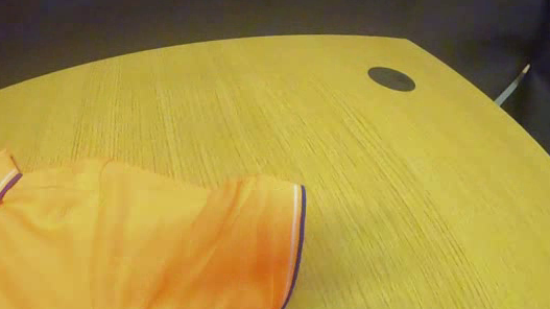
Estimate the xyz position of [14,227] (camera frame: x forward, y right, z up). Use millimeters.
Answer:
(166, -170, -45)

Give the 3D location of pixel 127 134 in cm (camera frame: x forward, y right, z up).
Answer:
(25.2, -11.6, 2.3)

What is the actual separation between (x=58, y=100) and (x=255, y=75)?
206 mm

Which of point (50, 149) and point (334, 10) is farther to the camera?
point (334, 10)

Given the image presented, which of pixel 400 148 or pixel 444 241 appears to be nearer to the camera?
pixel 444 241

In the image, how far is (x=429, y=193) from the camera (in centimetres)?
21.9

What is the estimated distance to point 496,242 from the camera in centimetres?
18.7

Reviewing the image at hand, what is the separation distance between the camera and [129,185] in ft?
0.667

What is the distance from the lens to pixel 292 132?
262 millimetres

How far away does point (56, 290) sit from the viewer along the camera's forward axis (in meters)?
0.138

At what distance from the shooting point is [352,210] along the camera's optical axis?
0.659ft

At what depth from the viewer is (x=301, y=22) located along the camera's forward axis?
0.427m

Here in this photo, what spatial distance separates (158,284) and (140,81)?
0.251m

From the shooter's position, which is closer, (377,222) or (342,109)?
(377,222)

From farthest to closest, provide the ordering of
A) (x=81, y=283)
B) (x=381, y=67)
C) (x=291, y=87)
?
(x=381, y=67) → (x=291, y=87) → (x=81, y=283)

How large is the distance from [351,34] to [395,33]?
78 millimetres

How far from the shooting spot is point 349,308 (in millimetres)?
147

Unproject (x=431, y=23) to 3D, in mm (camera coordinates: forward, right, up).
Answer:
(458, 252, 249)

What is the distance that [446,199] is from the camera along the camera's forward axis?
21.6 cm

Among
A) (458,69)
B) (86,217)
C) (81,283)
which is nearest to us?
(81,283)

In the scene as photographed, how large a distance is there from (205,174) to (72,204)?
0.092 metres

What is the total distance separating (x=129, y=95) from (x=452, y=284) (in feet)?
1.039

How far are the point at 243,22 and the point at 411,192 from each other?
1.042 ft
